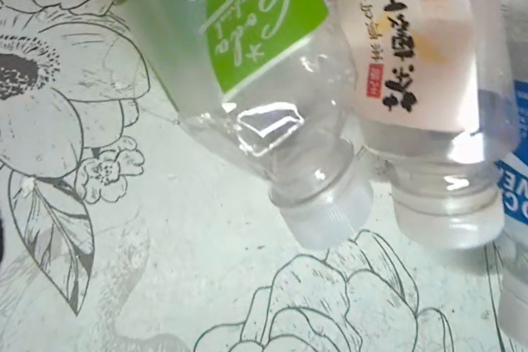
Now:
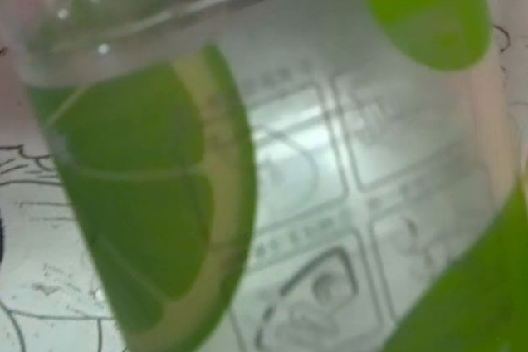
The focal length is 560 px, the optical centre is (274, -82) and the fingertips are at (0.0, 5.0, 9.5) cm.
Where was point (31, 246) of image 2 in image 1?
[74, 60]
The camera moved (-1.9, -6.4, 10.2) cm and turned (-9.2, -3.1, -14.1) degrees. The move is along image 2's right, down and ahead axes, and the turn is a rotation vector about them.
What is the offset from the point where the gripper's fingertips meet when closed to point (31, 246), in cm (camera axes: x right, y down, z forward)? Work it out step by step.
Same point in image 1: (74, 60)
Lens distortion: small
Without the rotation = (74, 60) rotated by (9.2, 3.1, 14.1) degrees = (94, -80)
Shift in y = -80 − 246 = -326 px
Pixels from centre = -80 − (-82) = 2 px
Depth = (focal length × move down − pixels from centre × move ahead) ÷ shift = (560 × (-6.4) − 2 × 10.2) ÷ (-326) = (-3584 − 20.4) ÷ (-326) = -3604.4 ÷ (-326) = 11.1 cm
Right of the camera ≈ -4.8 cm
Down from the camera ≈ 6.2 cm
Offset = (right, down, depth) − fingertips = (-4.8, 6.2, 11.1) − (0.0, 5.0, 9.5) = (-4.8, 1.2, 1.6) cm
Between the fingers? maybe
